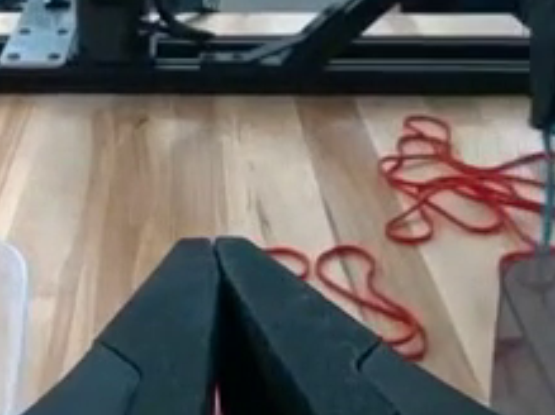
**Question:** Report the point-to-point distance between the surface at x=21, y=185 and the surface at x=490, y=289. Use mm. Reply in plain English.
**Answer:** ~265 mm

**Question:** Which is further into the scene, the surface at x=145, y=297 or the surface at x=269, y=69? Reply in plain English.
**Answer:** The surface at x=269, y=69 is further.

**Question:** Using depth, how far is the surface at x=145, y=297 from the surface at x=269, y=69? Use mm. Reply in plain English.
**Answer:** I'd say 525 mm.

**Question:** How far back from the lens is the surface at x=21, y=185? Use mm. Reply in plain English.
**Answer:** Its depth is about 476 mm.

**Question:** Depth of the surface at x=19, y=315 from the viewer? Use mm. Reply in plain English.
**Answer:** The surface at x=19, y=315 sits about 378 mm away.

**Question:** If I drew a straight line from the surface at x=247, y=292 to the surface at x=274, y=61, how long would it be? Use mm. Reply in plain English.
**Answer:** The distance is about 524 mm.

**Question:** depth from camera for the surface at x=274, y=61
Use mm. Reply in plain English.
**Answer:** That's 599 mm.

